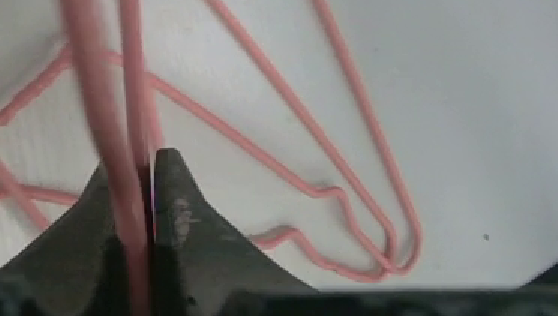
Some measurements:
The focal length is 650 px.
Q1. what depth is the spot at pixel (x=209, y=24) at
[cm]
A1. about 27.5 cm

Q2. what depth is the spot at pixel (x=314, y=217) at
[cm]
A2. about 32.6 cm

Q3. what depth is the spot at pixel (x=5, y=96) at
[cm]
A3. about 21.8 cm

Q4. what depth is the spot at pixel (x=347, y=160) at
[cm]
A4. about 34.0 cm

